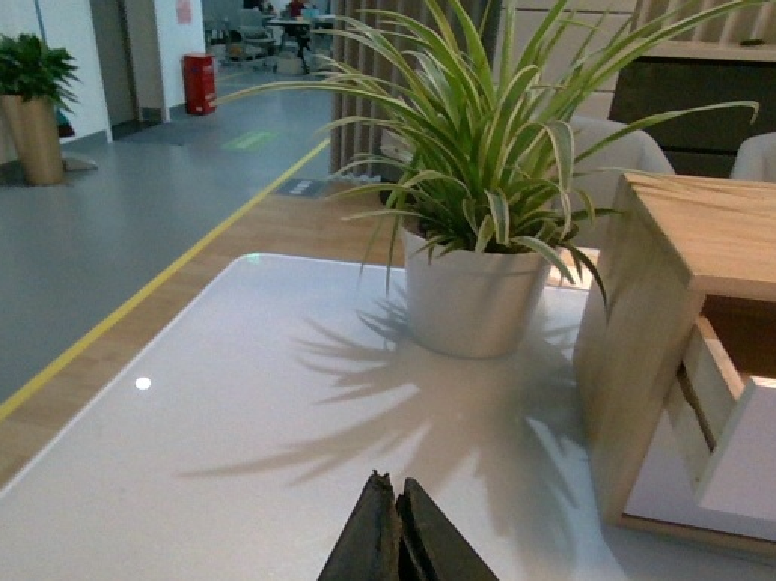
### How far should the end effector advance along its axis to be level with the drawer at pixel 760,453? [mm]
Roughly 153 millimetres ahead of the tips.

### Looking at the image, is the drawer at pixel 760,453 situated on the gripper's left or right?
My answer: right.

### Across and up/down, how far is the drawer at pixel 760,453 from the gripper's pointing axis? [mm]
Shift 198 millimetres to the right and 111 millimetres down.

